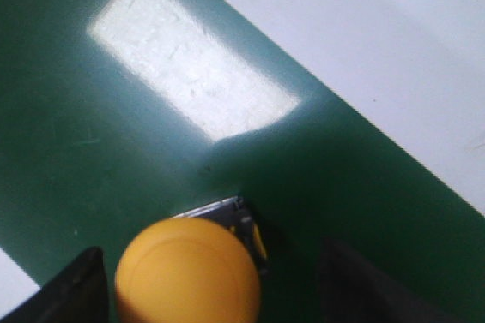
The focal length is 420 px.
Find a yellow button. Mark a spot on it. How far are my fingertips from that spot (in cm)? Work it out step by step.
Where the fingertips would meet: at (215, 275), depth ≈ 11.7 cm
Yellow button: at (188, 282), depth ≈ 9.6 cm
Ahead = object depth - fingertip depth = 9.6 - 11.7 = -2.1 cm
Right of the fingertips ≈ -0.6 cm
Down from the fingertips ≈ -0.4 cm
Total distance = √(ahead² + right² + down²) = √((-2.1)² + (-0.6)² + (-0.4)²) = 2.2 cm
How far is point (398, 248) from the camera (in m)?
0.159
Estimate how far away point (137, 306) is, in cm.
9.8
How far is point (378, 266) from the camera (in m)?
0.161
